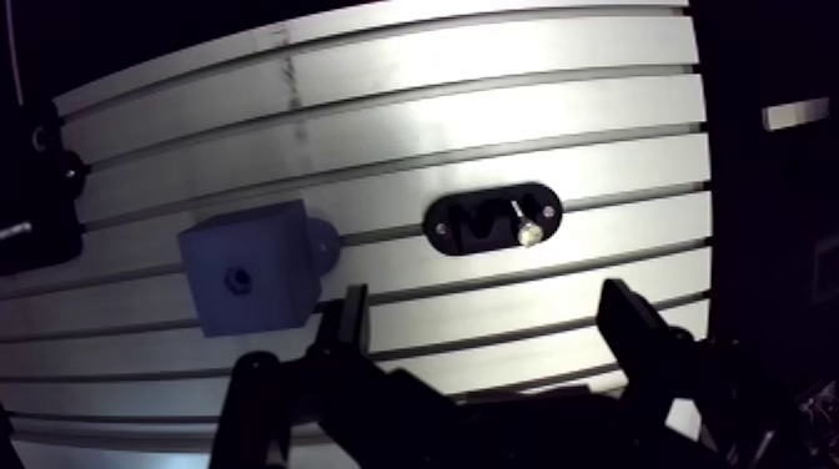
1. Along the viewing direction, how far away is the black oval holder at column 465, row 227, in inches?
13.5
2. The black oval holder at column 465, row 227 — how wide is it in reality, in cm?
4.5
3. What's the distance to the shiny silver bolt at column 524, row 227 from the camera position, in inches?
12.0
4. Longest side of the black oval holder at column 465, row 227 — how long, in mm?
106
